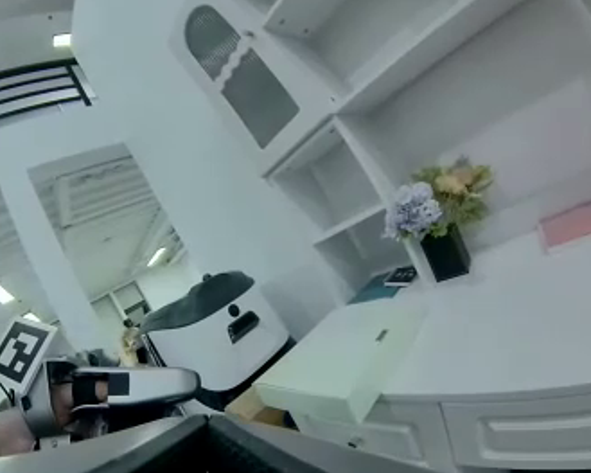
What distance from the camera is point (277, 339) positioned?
104.7cm

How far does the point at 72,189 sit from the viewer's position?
6.330 feet

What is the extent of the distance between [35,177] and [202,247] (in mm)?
1239

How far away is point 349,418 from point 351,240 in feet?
2.200

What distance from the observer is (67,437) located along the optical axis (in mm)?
121

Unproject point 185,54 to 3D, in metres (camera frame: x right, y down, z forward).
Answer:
(-0.320, -0.621, 0.798)

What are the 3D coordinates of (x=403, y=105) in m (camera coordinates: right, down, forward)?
(0.311, -0.367, 0.766)

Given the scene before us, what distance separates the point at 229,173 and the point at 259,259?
43.6cm

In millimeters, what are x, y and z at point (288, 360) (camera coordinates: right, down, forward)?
(-6, 252, 526)

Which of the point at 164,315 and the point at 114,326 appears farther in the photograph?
the point at 114,326

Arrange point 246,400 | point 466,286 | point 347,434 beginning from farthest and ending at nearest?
point 246,400 > point 466,286 > point 347,434

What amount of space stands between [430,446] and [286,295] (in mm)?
962

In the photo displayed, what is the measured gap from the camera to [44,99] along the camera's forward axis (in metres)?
1.532

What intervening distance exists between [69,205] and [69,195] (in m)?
0.161

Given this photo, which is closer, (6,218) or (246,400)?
(246,400)

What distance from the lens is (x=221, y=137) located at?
3.966ft

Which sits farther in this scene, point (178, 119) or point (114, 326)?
point (114, 326)

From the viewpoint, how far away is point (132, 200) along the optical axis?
2.819 metres

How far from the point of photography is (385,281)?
2.633ft

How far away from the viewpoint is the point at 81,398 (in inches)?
5.53

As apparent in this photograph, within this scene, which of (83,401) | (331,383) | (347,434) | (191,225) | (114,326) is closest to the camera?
(83,401)

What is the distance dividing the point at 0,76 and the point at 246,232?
253.1 centimetres

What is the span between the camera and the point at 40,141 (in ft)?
4.177
